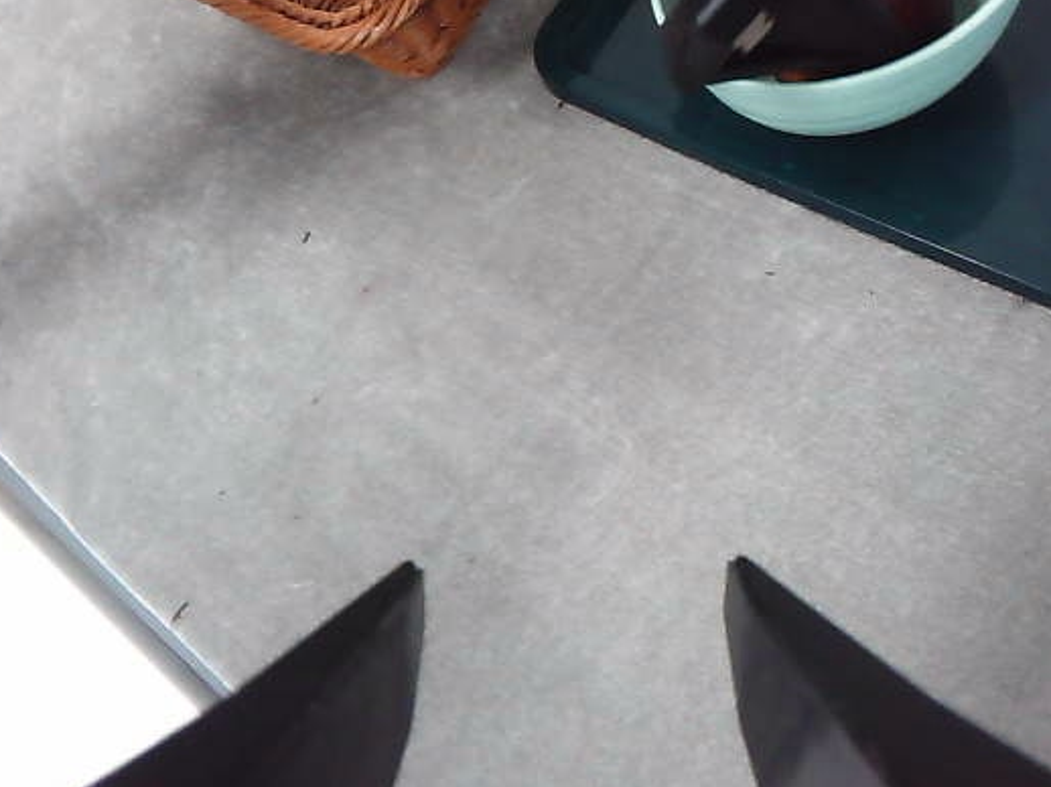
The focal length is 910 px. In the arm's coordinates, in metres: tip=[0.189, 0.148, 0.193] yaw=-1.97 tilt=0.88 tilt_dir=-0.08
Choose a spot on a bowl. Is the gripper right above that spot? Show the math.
Bowl: at (857, 90)
Spot straight below the gripper: (772, 715)
Offset right in the picture ≈ 0.048 m
Offset up in the picture ≈ 0.161 m
Picture right, in the arm's axes = (cos(yaw), sin(yaw)) = (cos(-1.97), sin(-1.97)) = (-0.389, -0.921)
Picture up, in the arm's axes = (-sin(yaw), cos(yaw)) = (0.921, -0.389)
Move = offset right * picture right + offset up * picture up = 0.048 * (-0.389, -0.921) + 0.161 * (0.921, -0.389) = (0.130, -0.107) m
Goal = tip + move = (0.189, 0.148) + (0.130, -0.107) = (0.319, 0.041) m
Distance to move = sqrt(0.130^2 + (-0.107)^2) = 0.168 m
Lined up (within 0.02 m)? 0.168 >= 0.02, so no
